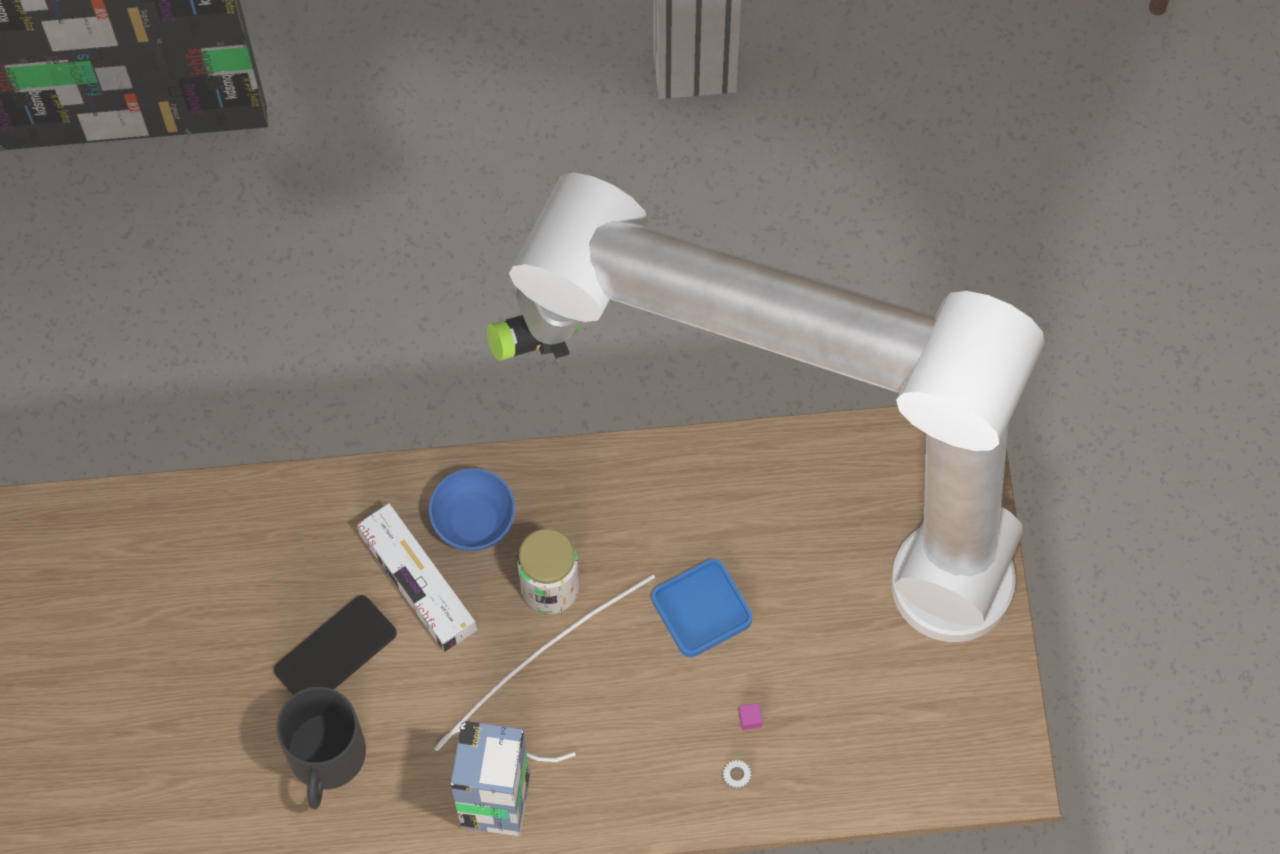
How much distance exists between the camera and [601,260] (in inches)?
125.16

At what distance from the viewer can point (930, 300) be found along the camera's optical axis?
184.79 inches

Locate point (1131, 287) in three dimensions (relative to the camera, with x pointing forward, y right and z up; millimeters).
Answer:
(4700, 763, 217)

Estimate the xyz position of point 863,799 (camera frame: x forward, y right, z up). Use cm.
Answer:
(348.1, 25.7, -42.8)

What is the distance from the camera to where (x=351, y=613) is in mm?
3557

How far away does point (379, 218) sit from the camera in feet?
15.582

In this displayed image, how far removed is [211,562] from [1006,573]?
93.9cm

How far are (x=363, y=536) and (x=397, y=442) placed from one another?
1038 mm

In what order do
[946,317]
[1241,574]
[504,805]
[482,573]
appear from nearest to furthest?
[946,317] < [504,805] < [482,573] < [1241,574]

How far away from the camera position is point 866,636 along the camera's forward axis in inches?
139.85

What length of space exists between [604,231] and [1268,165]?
1.903 m

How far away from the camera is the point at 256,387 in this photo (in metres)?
4.646

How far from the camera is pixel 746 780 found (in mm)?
3474

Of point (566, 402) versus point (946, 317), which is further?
point (566, 402)

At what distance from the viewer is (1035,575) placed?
452.9cm

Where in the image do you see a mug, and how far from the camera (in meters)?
(321, 740), 3.505 meters

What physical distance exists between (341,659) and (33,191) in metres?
1.517

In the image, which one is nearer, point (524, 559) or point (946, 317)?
point (946, 317)
